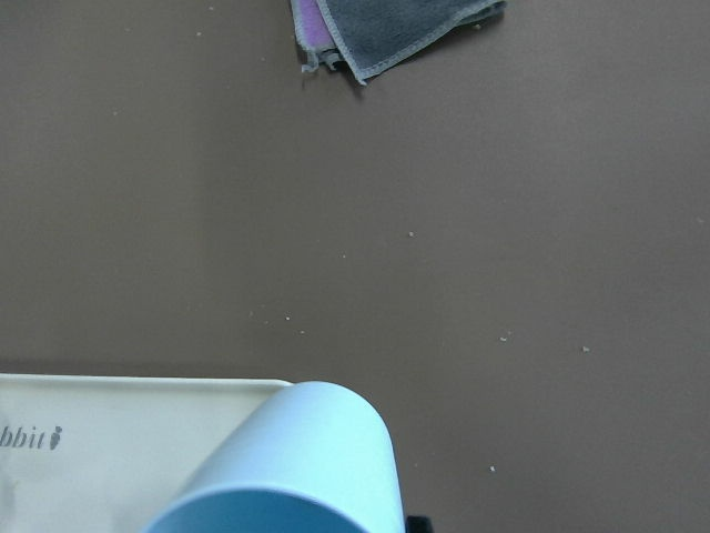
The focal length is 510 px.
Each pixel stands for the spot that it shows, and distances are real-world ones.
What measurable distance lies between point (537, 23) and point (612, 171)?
0.334 ft

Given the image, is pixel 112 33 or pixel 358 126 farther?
pixel 112 33

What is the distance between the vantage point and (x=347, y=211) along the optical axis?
32.8 centimetres

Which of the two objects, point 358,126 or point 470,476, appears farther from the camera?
point 358,126

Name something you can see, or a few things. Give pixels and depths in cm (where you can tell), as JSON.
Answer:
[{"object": "folded cloth", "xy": [388, 27], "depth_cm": 32.2}, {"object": "light blue cup", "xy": [301, 468]}]

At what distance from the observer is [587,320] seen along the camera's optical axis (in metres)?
0.30

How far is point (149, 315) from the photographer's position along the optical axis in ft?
1.14

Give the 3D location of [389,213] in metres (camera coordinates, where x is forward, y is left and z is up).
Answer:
(0.323, -0.021, 0.032)

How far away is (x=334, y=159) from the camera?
33.1 centimetres

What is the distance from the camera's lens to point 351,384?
322 millimetres

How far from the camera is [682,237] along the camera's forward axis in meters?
0.29

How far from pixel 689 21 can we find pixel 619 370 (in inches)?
8.19

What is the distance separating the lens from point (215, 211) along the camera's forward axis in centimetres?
34.4

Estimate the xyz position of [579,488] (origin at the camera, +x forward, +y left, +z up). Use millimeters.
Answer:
(295, -129, -128)

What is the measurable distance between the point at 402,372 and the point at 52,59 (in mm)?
335

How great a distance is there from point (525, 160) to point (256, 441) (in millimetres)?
223

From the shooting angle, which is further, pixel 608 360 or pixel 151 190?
pixel 151 190

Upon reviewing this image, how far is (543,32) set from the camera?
12.32 inches
